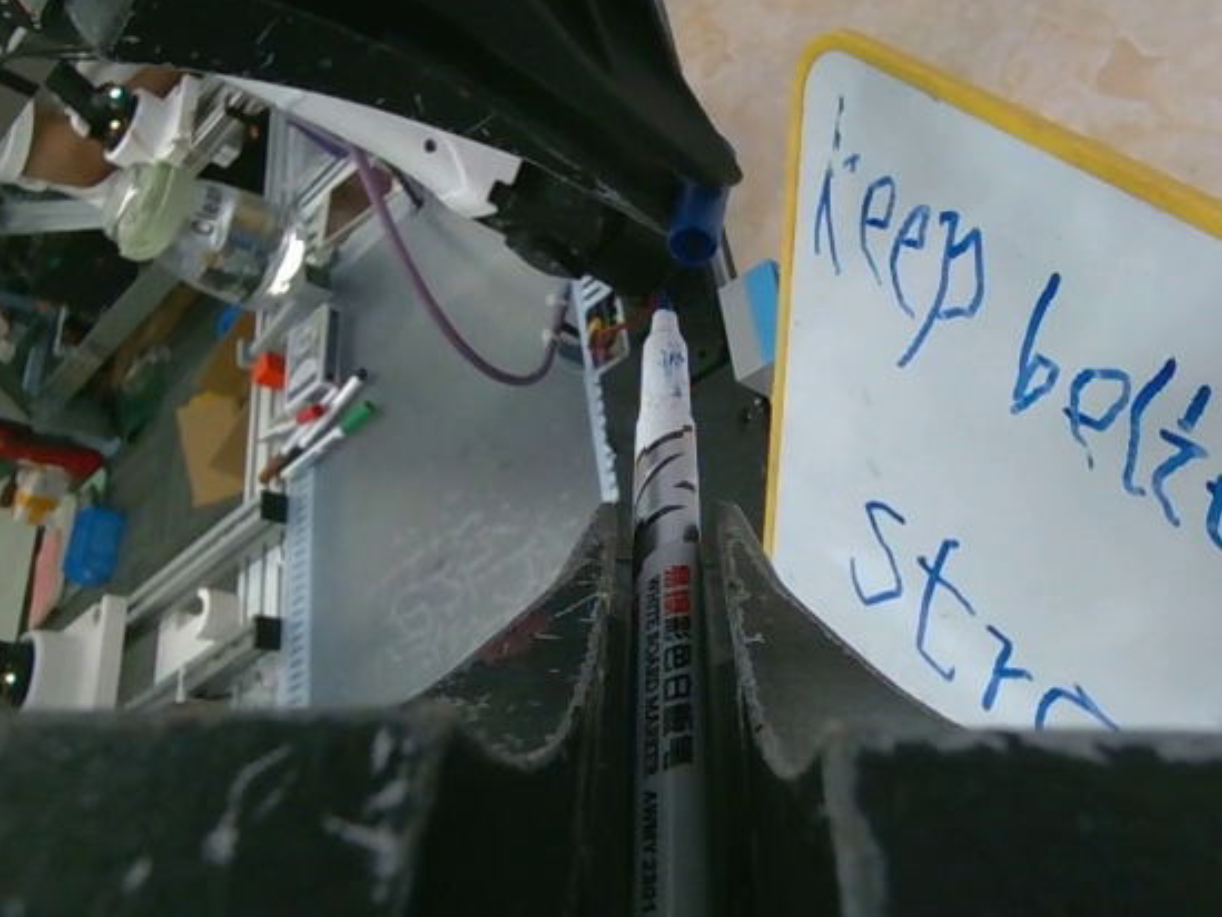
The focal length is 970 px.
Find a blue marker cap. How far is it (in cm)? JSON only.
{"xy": [695, 232], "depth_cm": 20.6}
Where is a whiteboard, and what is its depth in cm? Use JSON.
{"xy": [1194, 492], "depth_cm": 23.0}
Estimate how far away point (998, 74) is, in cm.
52.1
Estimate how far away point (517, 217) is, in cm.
51.8
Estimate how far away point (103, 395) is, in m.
3.566
